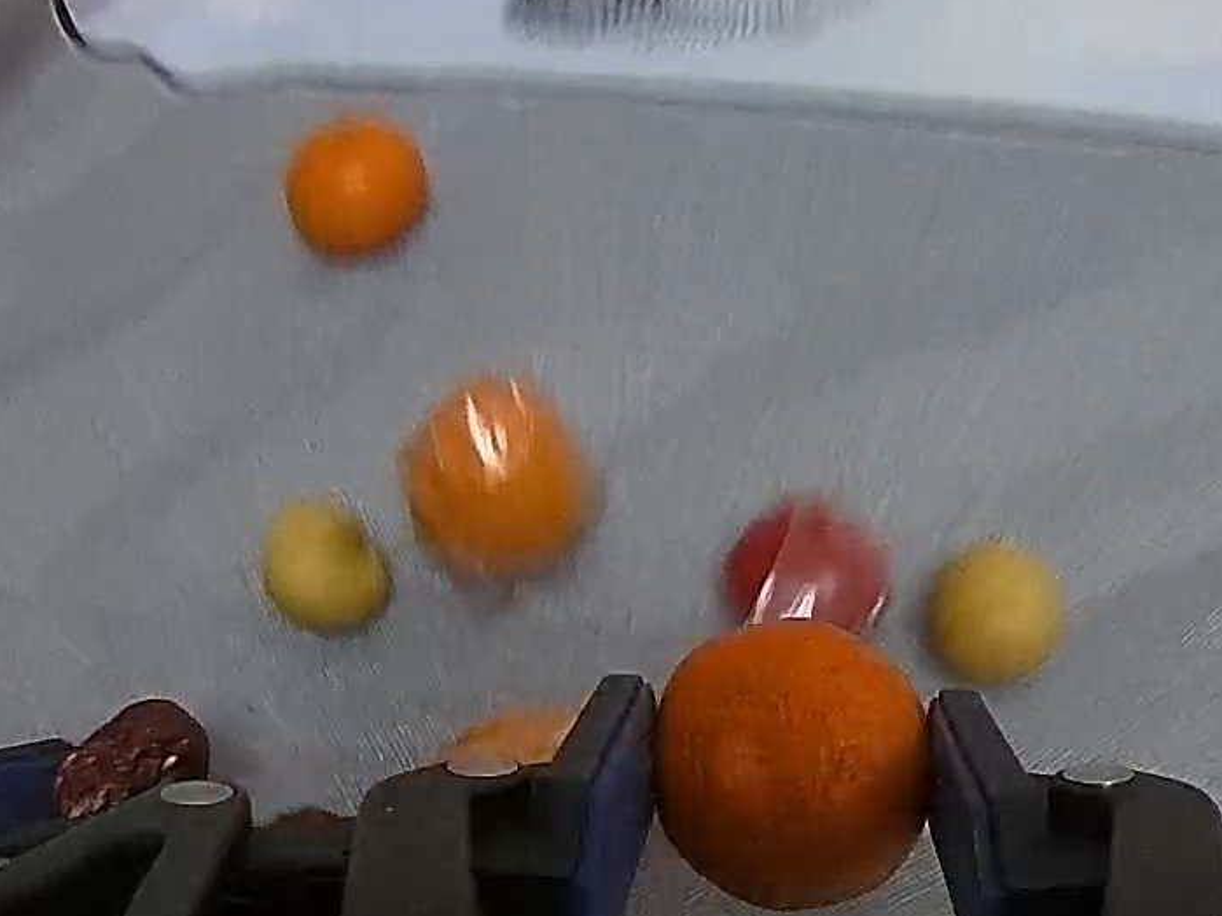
Weighing the orange seen at (789, 731) against the round yellow fruit seen at (993, 596) for camera distance, the nearer is the orange.
